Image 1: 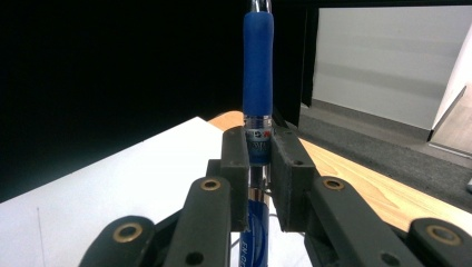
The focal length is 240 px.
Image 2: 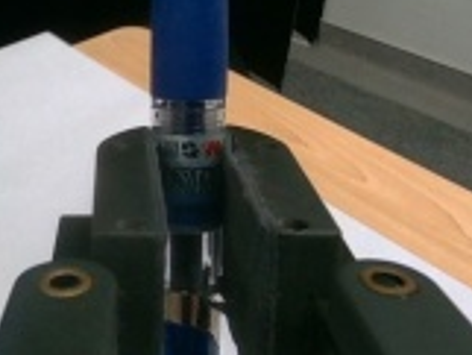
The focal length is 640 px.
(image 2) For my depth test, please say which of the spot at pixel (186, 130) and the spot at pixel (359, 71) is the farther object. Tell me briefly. The spot at pixel (359, 71) is the farther one.
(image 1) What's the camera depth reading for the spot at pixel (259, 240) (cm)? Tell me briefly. About 9.4 cm.
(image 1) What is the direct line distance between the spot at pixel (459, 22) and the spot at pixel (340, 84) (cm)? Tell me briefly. Just about 63.7 cm.
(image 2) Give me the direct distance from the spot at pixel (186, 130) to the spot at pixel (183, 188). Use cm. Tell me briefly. Somewhere around 0.9 cm.
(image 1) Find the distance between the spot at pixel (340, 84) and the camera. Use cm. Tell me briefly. Around 161.4 cm.
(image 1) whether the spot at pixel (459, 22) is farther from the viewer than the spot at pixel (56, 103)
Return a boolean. true
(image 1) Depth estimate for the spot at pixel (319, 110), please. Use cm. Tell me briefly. Estimated at 180.3 cm.
